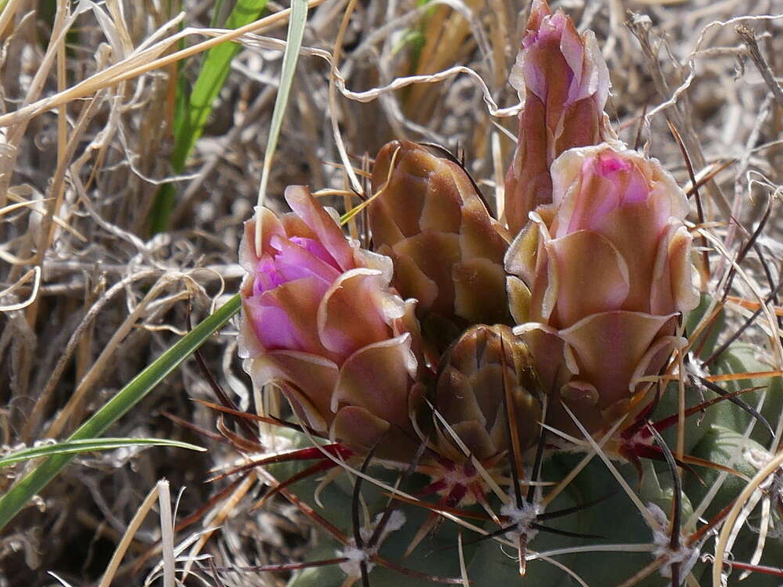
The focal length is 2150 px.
The z-distance from the camera to the pink cactus flower at 330,330 is 0.198 m.
The z-distance from the camera to the flower bud at 606,278 is 0.196 m.
The z-distance from the camera to the green grass blade at 57,464 is 0.235 m.
The actual length of the flower bud at 606,278 is close to 0.026 m.
The real width of the flower bud at 606,278 is roughly 0.018 m.
The physical width of the pink cactus flower at 330,330 comes out to 0.016 m.
